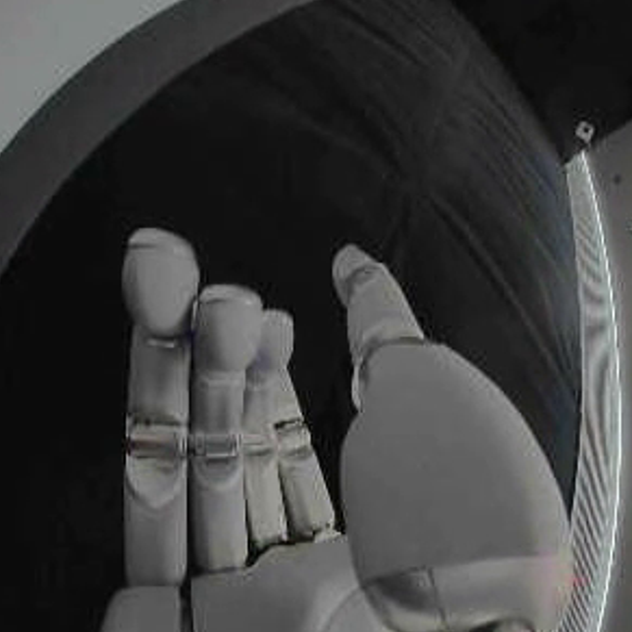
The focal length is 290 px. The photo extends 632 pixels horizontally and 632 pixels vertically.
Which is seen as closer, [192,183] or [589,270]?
[192,183]

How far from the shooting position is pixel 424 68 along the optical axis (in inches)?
46.00

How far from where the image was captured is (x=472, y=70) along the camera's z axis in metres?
1.507

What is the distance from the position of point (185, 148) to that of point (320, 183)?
1.068ft

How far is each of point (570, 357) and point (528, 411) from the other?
0.694 metres

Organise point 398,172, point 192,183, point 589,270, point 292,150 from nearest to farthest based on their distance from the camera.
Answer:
point 192,183
point 292,150
point 398,172
point 589,270

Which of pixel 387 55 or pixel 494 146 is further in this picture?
pixel 494 146

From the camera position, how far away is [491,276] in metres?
1.008

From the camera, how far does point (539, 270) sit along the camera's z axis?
126.9cm

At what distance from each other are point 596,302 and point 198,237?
2.331 meters

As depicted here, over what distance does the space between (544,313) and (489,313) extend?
56.0 cm

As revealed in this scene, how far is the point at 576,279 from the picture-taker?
5.313 feet

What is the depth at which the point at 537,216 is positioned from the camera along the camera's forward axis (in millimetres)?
1426

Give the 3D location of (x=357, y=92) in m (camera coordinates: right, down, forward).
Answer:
(0.126, -0.602, 0.876)

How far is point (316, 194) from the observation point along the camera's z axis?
0.702 m

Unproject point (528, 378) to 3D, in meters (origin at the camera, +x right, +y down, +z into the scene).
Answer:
(0.884, 0.186, 0.995)

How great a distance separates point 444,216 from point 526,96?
2.446 metres

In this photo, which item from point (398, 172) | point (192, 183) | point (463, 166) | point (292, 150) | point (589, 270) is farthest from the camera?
point (589, 270)

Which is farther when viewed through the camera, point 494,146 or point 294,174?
point 494,146

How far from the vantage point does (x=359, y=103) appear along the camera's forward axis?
0.867 meters

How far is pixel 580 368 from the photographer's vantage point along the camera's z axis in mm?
1318

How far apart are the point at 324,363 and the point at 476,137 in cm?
128.1

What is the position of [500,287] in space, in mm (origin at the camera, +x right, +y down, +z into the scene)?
(734, -111, 1025)
